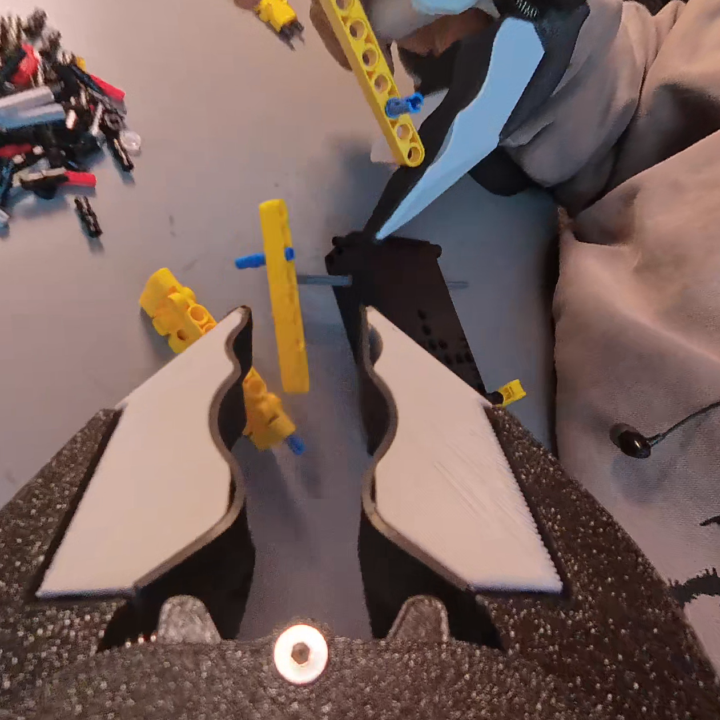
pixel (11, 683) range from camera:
4.9 centimeters
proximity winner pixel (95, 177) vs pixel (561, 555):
pixel (561, 555)
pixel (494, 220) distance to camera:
36.6 centimeters
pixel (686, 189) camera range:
29.9 centimeters
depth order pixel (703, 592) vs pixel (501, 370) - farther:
pixel (501, 370)
